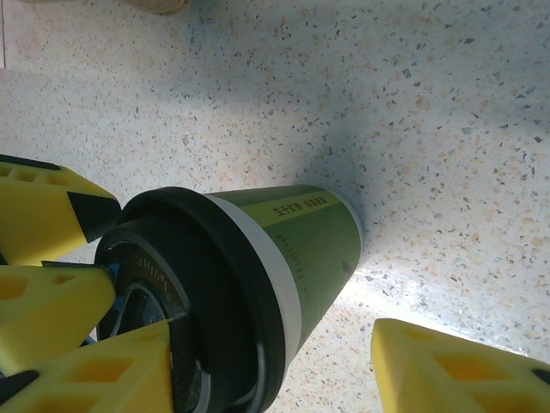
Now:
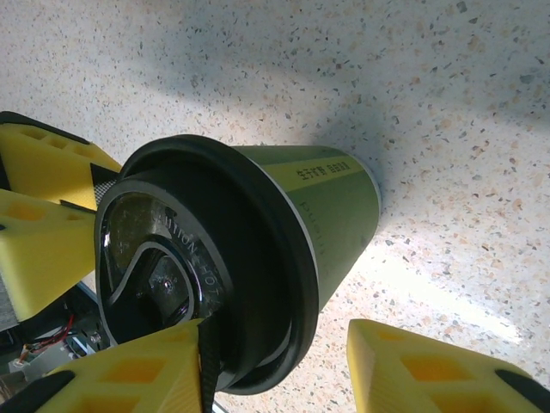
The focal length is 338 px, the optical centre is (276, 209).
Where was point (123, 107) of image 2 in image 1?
[122, 164]
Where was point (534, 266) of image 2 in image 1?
[498, 293]
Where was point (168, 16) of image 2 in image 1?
[160, 85]
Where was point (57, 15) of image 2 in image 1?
[62, 85]
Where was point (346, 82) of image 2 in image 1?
[318, 136]
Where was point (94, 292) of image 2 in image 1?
[94, 338]
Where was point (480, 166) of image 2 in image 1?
[440, 205]
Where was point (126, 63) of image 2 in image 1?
[124, 125]
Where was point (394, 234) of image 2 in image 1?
[372, 270]
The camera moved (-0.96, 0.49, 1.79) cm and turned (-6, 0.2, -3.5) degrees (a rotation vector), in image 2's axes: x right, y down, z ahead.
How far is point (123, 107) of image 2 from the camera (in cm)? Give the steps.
Same point in image 1: (122, 164)
Lens distortion: small
Without the rotation = (122, 164) rotated by (6, -0.2, 3.5) degrees = (121, 118)
Parallax in y = 118 - 107 = 11 px
Pixels from centre = 118 - 209 = -91 px
Depth = (focal length · move down - pixels from centre · move ahead) / parallax = (338 · 0.49 - (-91) · 1.79) / 11 = (165.62 - (-162.89)) / 11 = 328.51 / 11 = 29.9 cm
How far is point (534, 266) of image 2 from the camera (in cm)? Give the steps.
Same point in image 1: (498, 293)
Lens distortion: small
Without the rotation = (498, 293) rotated by (6, -0.2, 3.5) degrees = (487, 269)
Parallax in x = 487 - 534 = -47 px
Pixels from centre = 487 - 276 = 211 px
Depth = (focal length · move right - pixels from centre · move ahead) / parallax = (338 · (-0.96) - 211 · 1.79) / (-47) = (-324.48 - 377.69) / (-47) = -702.17 / (-47) = 14.9 cm
